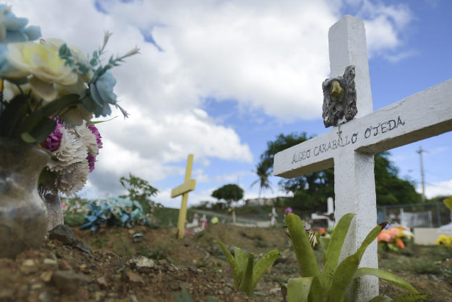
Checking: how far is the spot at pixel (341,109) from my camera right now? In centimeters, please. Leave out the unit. 90.5
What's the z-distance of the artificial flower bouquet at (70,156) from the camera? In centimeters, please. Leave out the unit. 76.1
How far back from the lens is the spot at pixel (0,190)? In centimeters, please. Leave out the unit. 48.5
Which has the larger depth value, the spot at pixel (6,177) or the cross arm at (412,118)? cross arm at (412,118)
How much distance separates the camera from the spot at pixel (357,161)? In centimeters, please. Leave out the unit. 84.9
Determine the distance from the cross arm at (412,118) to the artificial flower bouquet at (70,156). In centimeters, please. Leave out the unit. 66.3
